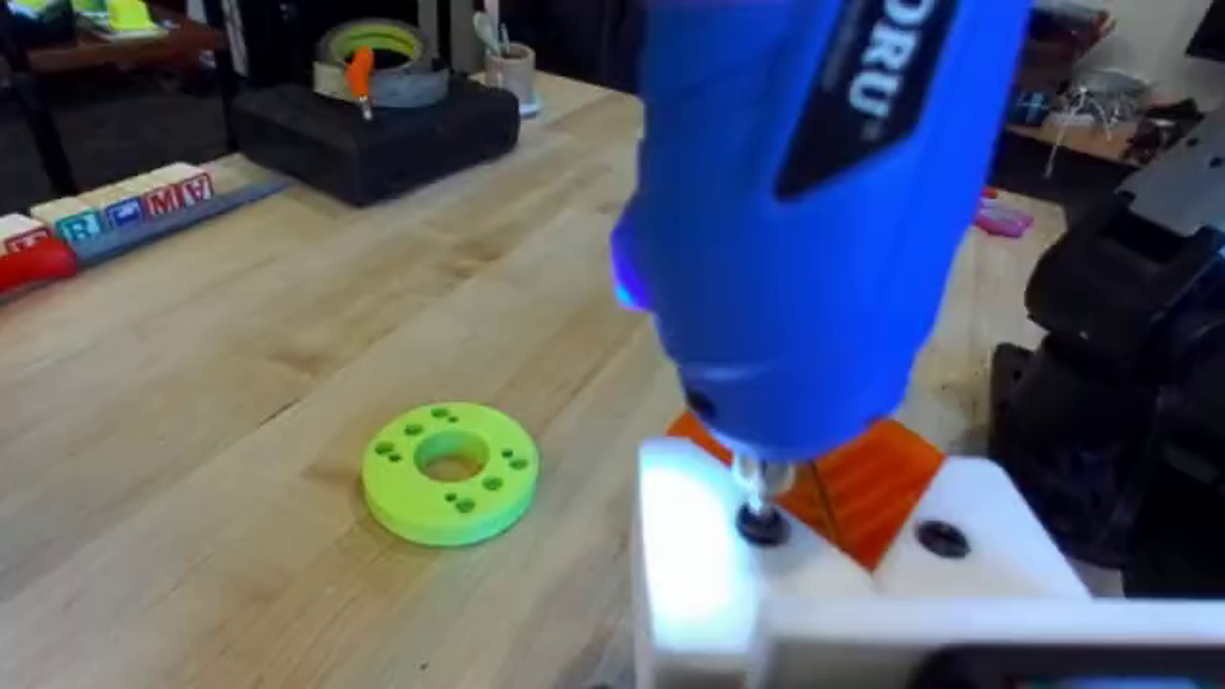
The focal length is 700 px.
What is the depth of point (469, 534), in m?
0.334
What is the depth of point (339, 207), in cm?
61.2
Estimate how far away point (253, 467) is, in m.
0.366
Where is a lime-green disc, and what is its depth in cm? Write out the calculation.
Pixel: (452, 458)
Opposite edges: (362, 473), (536, 473)
Span in pixels = 536 - 362 = 174 px
Real span ≈ 8.6 cm
Depth = focal length · real span / span in pixels = 700 · 8.6 / 174 = 34.6 cm
